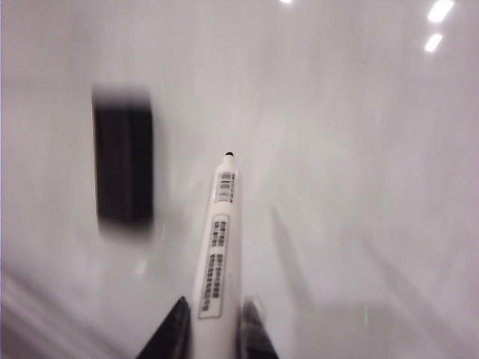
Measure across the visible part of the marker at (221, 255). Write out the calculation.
True size ≈ 1.4 cm
Edges: (199, 255), (240, 256)
Size in the image = sqrt((240 - 199)^2 + (256 - 255)^2) = 41 px
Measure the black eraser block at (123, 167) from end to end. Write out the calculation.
True size ≈ 12.3 cm
Edges: (121, 93), (126, 223)
Size in the image = sqrt((126 - 121)^2 + (223 - 93)^2) = 130 px
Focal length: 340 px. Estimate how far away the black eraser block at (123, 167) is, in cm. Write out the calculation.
Distance = focal length * true size / size in the image = 340 * 12.3 / 130 = 32.2 cm
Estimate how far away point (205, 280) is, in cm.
10.5
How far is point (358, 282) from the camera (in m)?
0.265
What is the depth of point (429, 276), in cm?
24.2
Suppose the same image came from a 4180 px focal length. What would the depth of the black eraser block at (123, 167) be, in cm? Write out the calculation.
Distance = focal length * true size / size in the image = 4180 * 12.3 / 130 = 395.5 cm
